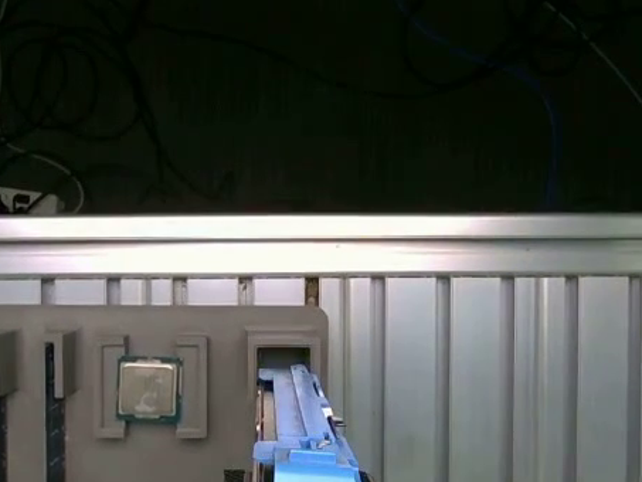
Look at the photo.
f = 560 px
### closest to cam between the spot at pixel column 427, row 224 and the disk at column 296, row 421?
disk at column 296, row 421

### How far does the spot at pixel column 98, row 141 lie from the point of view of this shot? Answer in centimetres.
113.6

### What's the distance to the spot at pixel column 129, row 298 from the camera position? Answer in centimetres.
32.6

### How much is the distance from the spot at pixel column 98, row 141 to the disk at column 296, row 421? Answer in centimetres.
109.4

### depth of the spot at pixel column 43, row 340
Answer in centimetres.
29.0

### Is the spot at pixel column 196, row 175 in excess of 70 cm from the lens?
Yes.

